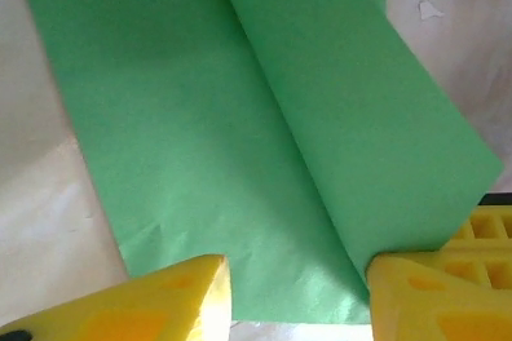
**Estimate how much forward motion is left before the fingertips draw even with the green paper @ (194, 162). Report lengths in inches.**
about 1.6 inches

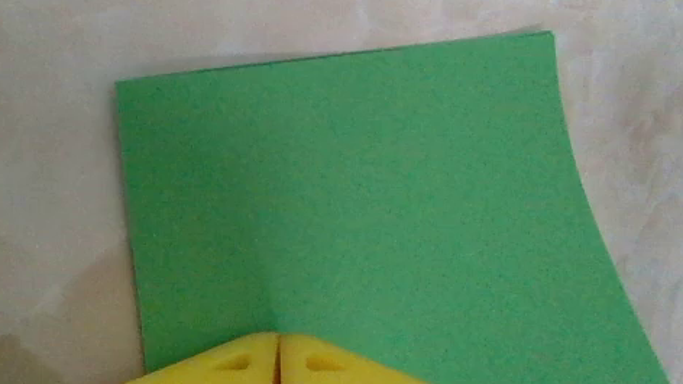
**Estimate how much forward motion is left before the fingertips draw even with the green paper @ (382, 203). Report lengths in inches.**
about 0.7 inches

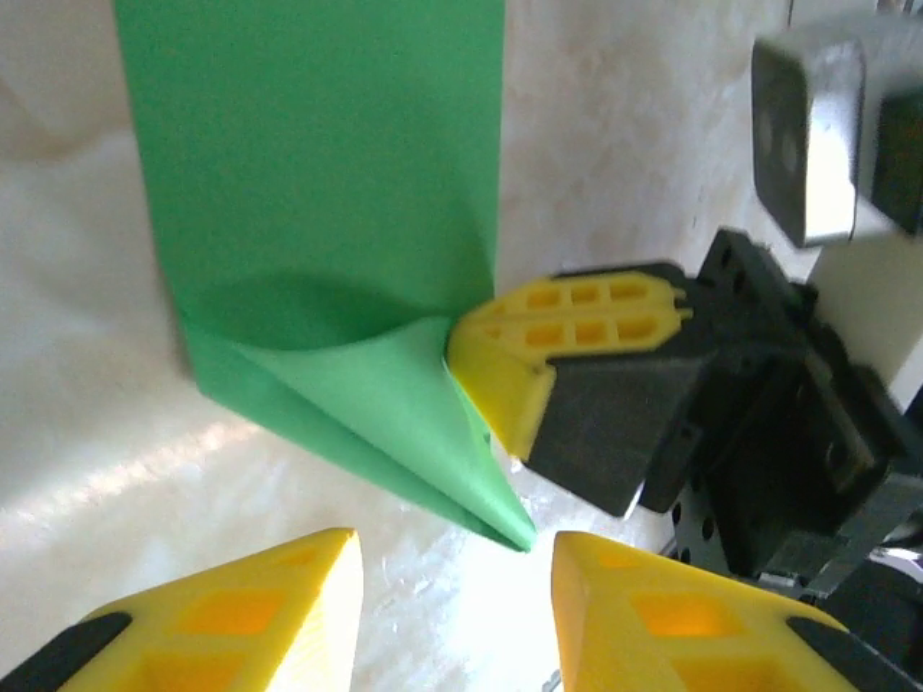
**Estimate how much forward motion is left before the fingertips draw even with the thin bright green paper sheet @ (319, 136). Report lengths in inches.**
about 2.5 inches

